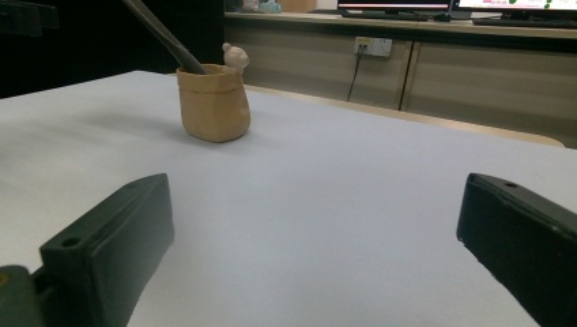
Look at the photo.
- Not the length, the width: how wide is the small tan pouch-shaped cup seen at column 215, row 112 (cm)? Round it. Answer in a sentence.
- The width of the small tan pouch-shaped cup seen at column 215, row 112 is 8 cm.
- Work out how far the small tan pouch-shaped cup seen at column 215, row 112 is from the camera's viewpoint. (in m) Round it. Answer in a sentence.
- The depth of the small tan pouch-shaped cup seen at column 215, row 112 is 0.33 m.
